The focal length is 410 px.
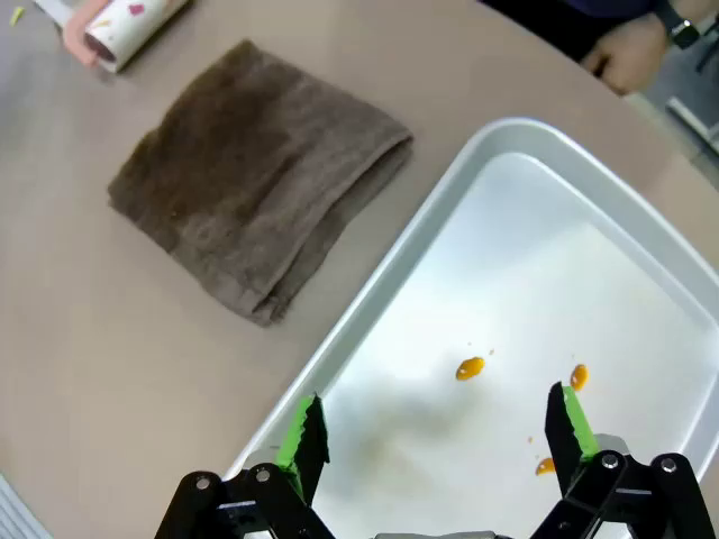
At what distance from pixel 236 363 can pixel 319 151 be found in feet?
0.466

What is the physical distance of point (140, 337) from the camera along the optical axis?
0.248 metres

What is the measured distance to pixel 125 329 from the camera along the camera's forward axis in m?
0.249

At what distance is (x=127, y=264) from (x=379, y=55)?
0.238 metres

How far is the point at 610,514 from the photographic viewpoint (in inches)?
3.14

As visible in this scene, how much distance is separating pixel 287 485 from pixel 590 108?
330 mm

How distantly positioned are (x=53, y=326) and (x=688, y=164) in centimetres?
53.5

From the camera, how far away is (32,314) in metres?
0.252

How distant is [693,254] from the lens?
23.0 centimetres

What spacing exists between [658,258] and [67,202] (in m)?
0.457

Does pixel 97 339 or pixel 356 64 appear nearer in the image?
pixel 97 339

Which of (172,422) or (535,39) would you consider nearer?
(172,422)

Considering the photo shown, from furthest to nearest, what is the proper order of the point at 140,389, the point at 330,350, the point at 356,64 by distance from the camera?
the point at 356,64 > the point at 140,389 > the point at 330,350

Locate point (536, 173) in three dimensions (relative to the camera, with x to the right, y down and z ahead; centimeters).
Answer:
(12.7, -7.5, 25.9)

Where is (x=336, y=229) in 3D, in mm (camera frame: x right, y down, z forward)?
(-11, -33, 254)

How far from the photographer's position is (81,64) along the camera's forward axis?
0.289 m

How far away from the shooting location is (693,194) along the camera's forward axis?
0.840ft

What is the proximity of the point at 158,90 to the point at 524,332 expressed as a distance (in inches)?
12.75

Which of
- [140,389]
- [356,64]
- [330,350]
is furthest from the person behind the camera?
[356,64]

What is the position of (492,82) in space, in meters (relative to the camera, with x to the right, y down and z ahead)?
(0.105, -0.150, 0.272)

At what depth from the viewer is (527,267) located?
249 millimetres

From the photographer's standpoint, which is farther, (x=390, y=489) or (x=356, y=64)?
(x=356, y=64)

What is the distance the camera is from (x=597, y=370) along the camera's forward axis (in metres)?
0.237
